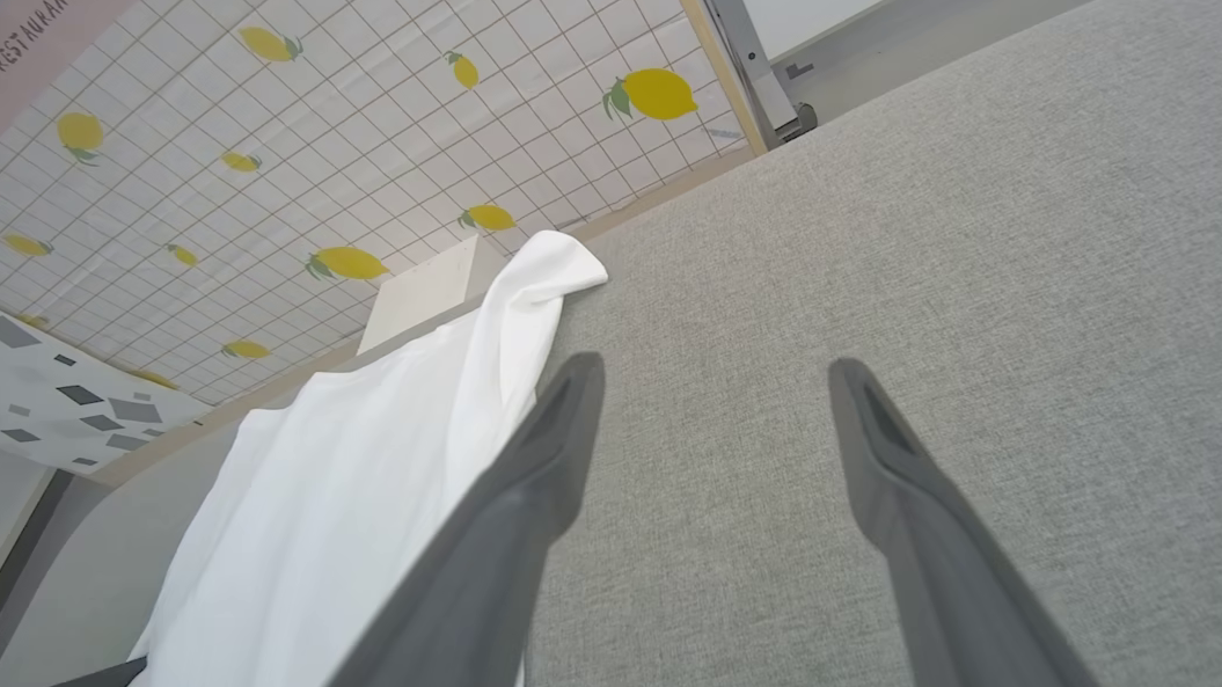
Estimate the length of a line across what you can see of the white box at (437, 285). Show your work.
Physical span ≈ 23.7 cm
Opposite edges: (367, 321), (502, 254)
Apparent span = √((502 - 367)² + (321 - 254)²) = 151 px
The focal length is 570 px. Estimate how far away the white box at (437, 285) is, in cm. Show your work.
Distance = focal length · physical span / apparent span = 570 · 23.7 / 151 = 89.5 cm
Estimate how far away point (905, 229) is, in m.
0.251
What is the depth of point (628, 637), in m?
0.197
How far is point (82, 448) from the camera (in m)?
1.196
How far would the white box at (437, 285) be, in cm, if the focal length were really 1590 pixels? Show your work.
Distance = focal length · physical span / apparent span = 1590 · 23.7 / 151 = 249.6 cm
